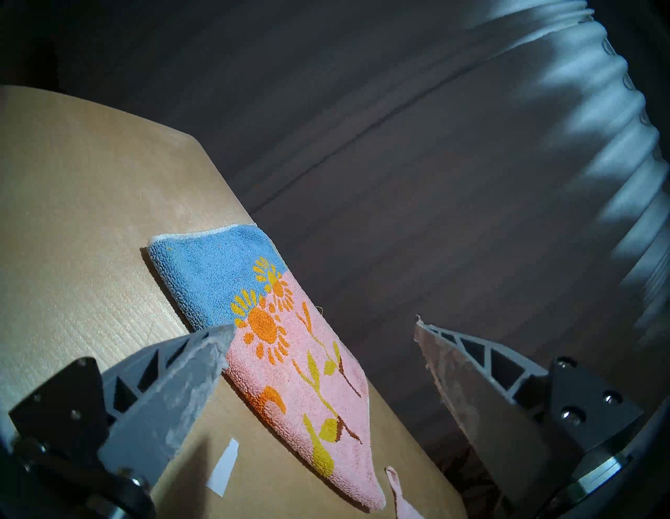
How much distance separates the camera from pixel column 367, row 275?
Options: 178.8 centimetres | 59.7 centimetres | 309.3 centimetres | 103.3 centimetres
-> 103.3 centimetres
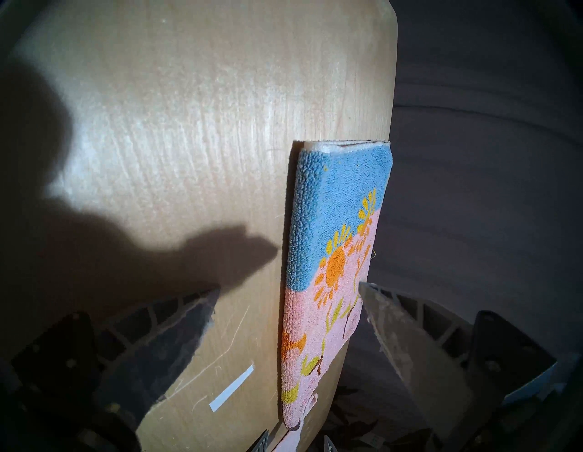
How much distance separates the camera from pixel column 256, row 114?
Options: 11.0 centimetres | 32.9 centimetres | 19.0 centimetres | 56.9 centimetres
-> 11.0 centimetres
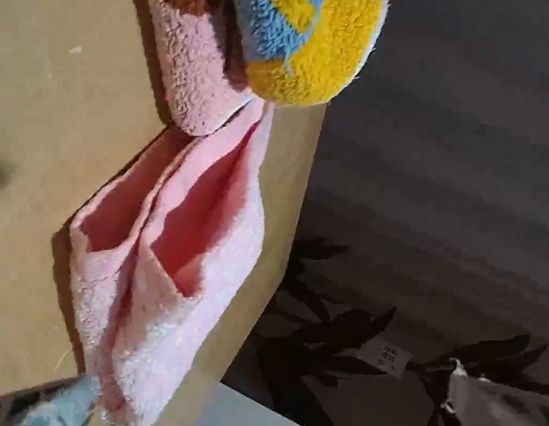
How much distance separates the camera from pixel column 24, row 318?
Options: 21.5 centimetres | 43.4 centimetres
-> 21.5 centimetres
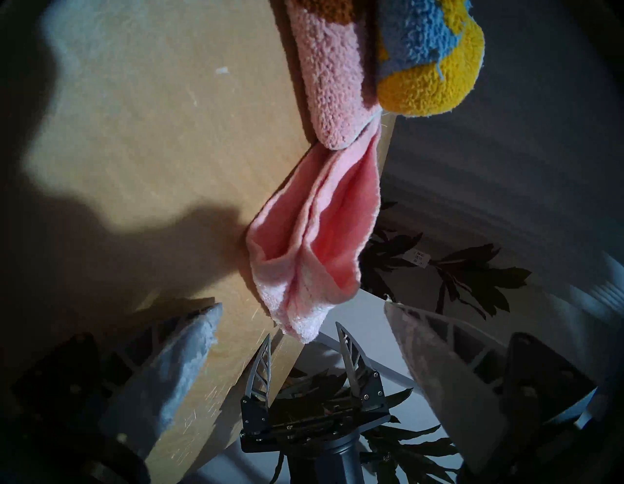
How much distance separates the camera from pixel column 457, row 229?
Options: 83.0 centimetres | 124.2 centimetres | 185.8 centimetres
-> 124.2 centimetres
